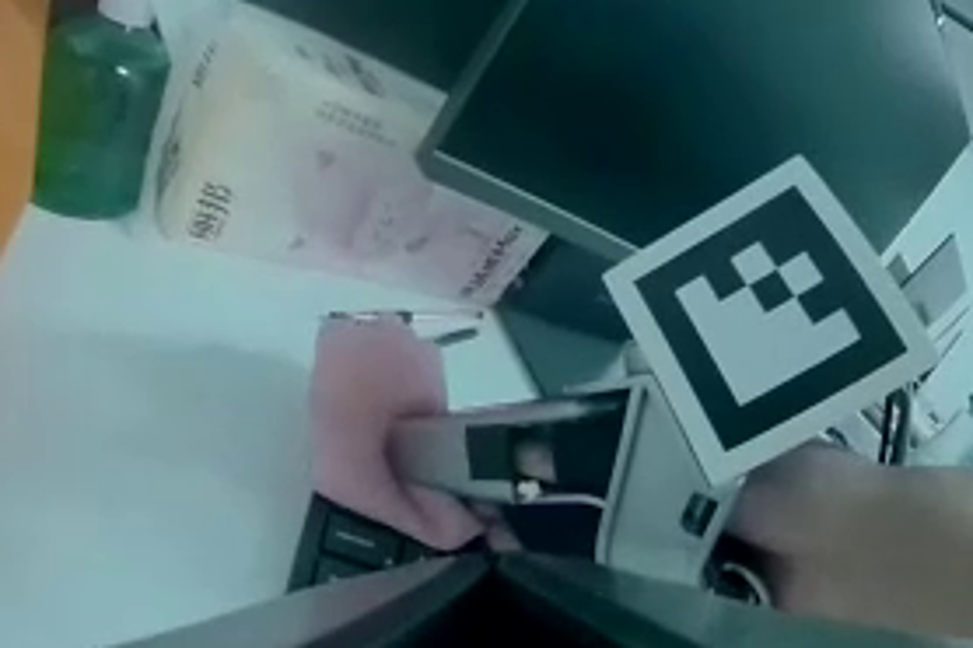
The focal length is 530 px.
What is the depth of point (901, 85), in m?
0.36
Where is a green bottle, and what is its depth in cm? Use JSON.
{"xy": [106, 78], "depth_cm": 22.6}
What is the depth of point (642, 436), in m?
0.14
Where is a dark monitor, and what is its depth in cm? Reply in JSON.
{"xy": [726, 15], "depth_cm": 27.2}
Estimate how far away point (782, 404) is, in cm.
11.3
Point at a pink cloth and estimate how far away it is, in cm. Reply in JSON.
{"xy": [376, 376], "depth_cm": 21.7}
